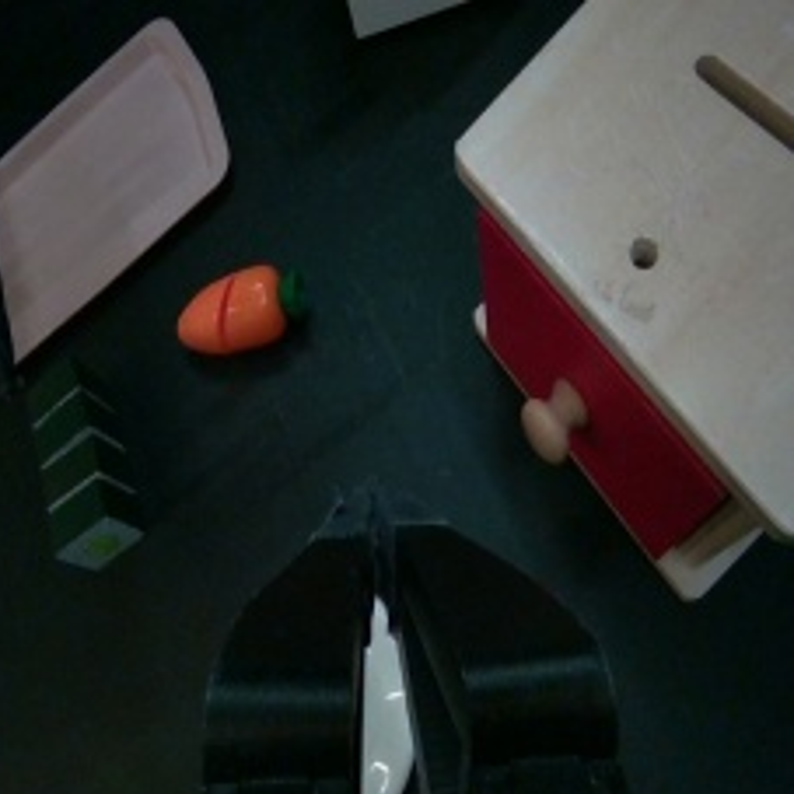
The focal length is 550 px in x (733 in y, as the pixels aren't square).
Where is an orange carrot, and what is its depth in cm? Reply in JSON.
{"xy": [236, 309], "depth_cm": 33.2}
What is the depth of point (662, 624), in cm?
25.2
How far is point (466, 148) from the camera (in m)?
0.211
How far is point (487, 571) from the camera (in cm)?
9.4
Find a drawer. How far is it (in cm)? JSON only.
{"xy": [652, 246], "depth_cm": 18.3}
